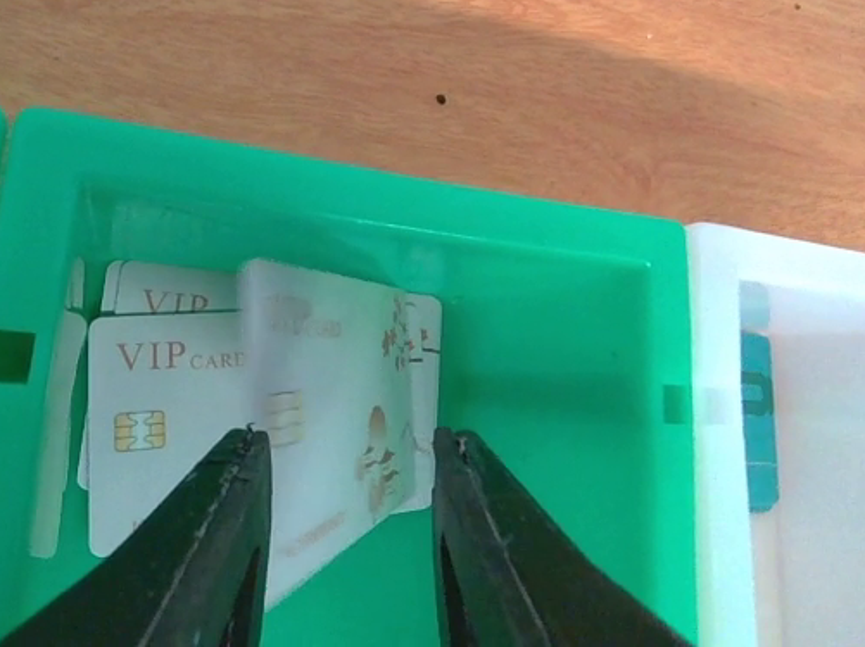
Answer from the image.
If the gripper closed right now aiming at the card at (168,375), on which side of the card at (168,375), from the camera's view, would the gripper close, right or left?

right

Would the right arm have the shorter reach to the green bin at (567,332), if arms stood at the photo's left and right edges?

yes

